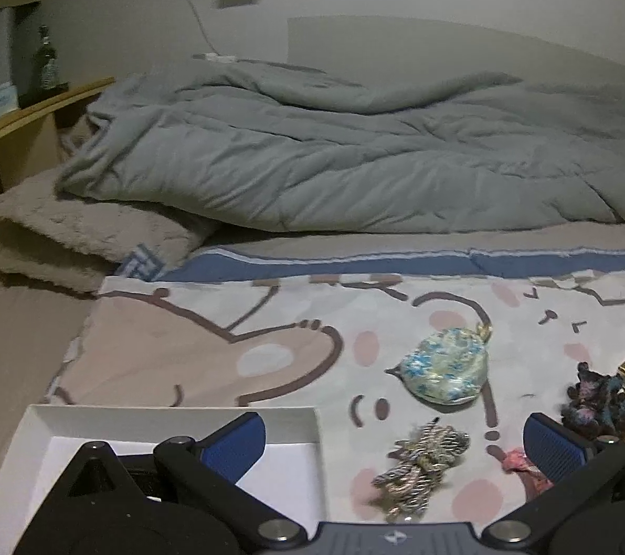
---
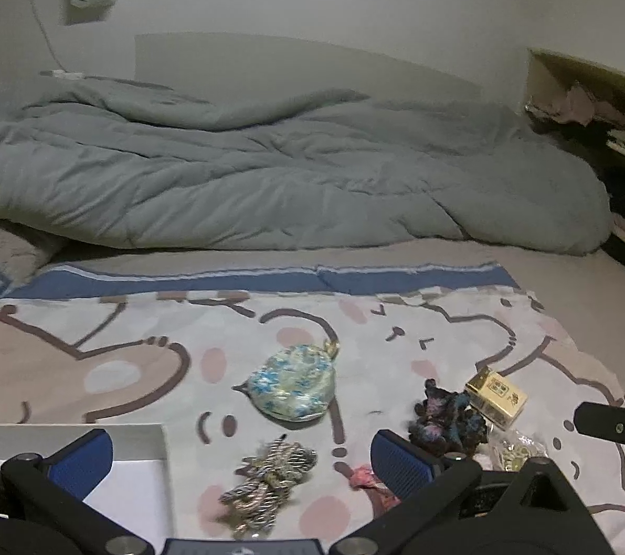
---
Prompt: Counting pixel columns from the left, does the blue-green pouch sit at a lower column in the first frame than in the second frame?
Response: no

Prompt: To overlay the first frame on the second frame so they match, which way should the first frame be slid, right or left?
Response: left

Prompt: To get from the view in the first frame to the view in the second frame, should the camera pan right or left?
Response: right

